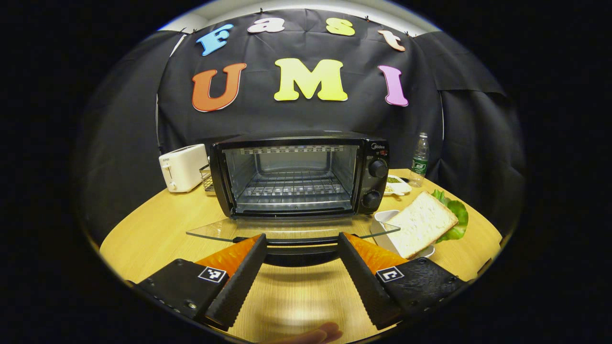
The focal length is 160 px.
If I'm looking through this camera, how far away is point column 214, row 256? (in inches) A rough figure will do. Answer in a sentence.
Point column 214, row 256 appears at a camera distance of 3 in.
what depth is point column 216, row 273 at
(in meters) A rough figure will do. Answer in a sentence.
In camera coordinates, point column 216, row 273 has a depth of 0.06 m.
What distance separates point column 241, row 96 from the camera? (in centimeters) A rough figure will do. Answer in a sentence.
The depth of point column 241, row 96 is 56 cm.
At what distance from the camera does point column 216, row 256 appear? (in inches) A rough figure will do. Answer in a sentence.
The camera sees point column 216, row 256 at a depth of 3 in.
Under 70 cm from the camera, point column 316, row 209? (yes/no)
Yes.
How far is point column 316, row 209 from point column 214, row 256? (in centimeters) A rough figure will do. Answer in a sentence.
The distance of point column 316, row 209 from point column 214, row 256 is about 23 cm.
